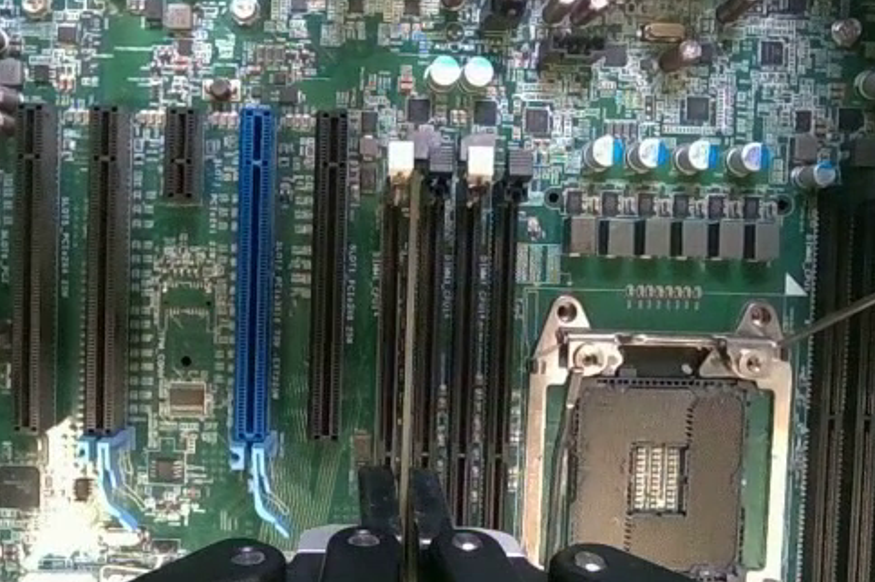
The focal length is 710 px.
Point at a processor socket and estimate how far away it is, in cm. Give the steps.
Position in the image: (662, 463)
Opposite edges: (527, 444), (789, 453)
Size in the image = √((789 - 527)² + (453 - 444)²) = 262 px
Physical size ≈ 7.6 cm
Depth = focal length · physical size / size in the image = 710 · 7.6 / 262 = 20.6 cm
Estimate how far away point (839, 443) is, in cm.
20.2
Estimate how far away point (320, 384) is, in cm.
19.4
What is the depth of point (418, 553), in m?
0.12
